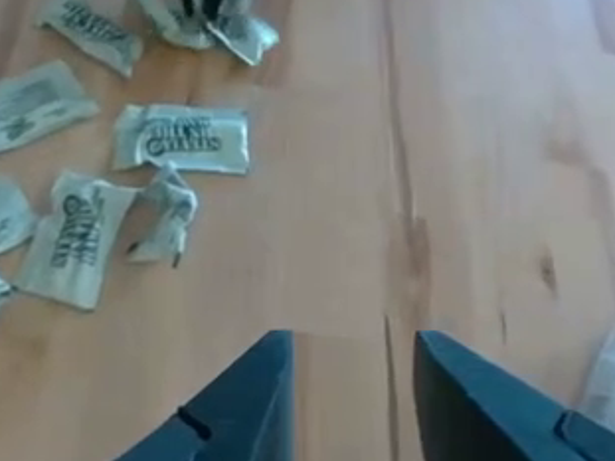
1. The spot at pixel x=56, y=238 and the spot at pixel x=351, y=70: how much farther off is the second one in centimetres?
9.0 cm
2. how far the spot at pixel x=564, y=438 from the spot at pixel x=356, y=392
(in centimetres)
18.9 cm
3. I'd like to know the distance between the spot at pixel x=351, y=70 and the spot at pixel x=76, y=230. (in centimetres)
16.6 cm
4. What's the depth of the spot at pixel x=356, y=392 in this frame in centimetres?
25.4 cm
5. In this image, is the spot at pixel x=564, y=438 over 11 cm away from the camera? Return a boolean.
False
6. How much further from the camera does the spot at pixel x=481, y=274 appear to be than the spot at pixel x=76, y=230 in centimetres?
4.4 cm
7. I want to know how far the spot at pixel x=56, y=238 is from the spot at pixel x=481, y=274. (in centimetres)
18.5 cm
